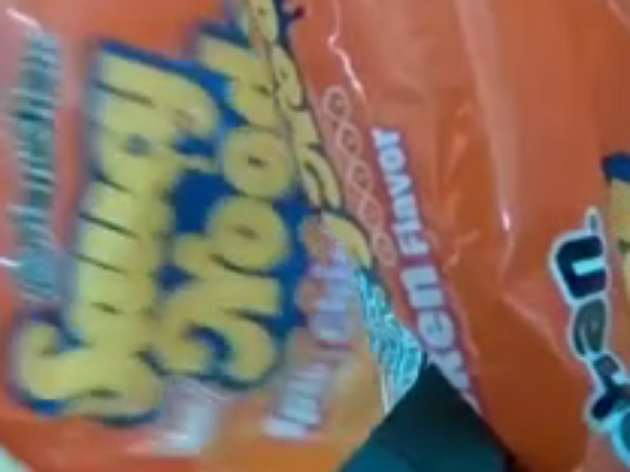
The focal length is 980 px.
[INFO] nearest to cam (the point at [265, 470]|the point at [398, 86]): the point at [398, 86]
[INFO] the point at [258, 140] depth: 7.4in
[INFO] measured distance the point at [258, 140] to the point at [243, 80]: 0.5in
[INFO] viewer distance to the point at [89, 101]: 7.3in
